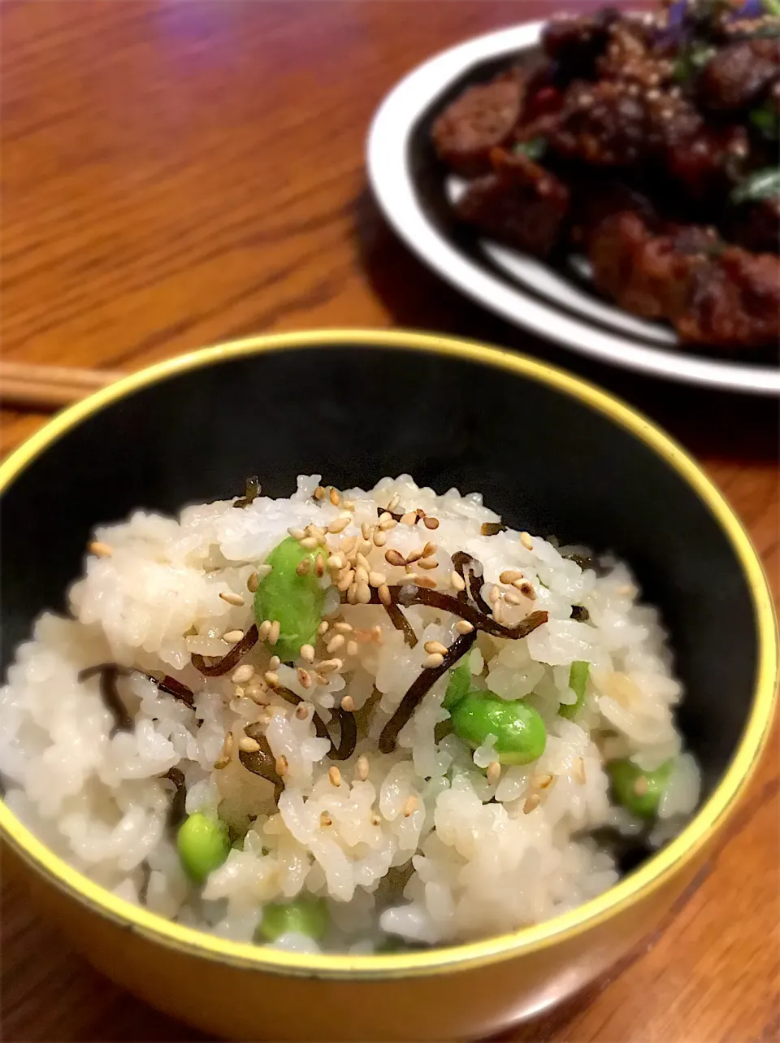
Query: The edamame bean at <291, 597>: how wide? Roughly is fine.
Result: 1 cm.
Query: How far away from the viewer does the shredded kombu strip at <422, 690> sit? Roughly is fine.
Result: 19 cm.
Query: Measure the shredded kombu strip at <422, 690> to the edamame bean at <291, 597>, straight line. Roughly is fine.
Result: 2 cm.
